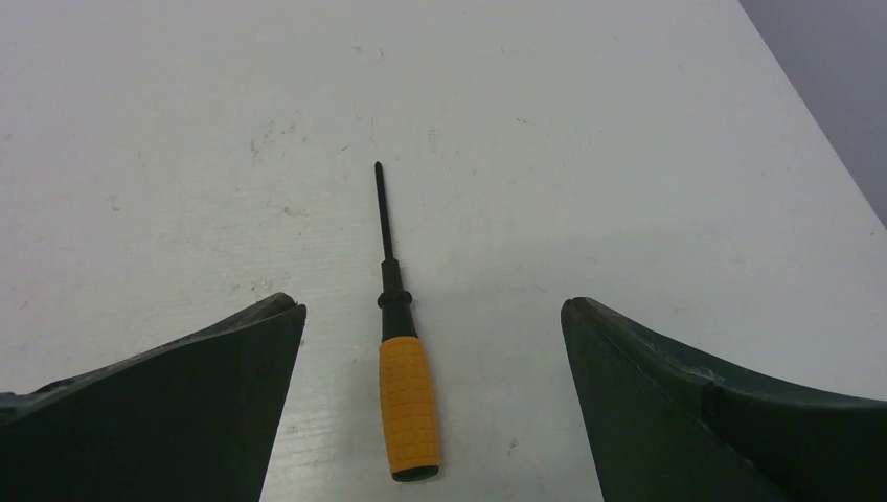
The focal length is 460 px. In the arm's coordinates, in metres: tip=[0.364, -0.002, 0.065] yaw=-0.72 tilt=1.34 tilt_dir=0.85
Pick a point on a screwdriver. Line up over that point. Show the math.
Screwdriver: pixel (406, 397)
Spot straight below the gripper: (432, 355)
Offset right in the picture ≈ -0.010 m
Offset up in the picture ≈ -0.022 m
Picture right, in the arm's axes = (cos(yaw), sin(yaw)) = (cos(-0.72), sin(-0.72)) = (0.752, -0.659)
Picture up, in the arm's axes = (-sin(yaw), cos(yaw)) = (0.659, 0.752)
Move = offset right * picture right + offset up * picture up = -0.010 * (0.752, -0.659) + (-0.022) * (0.659, 0.752) = (-0.022, -0.010) m
Goal = tip + move = (0.364, -0.002) + (-0.022, -0.010) = (0.342, -0.012) m
Distance to move = sqrt((-0.022)^2 + (-0.010)^2) = 0.024 m
Lined up to begin with (within 0.02 m)? 0.024 >= 0.02, so no
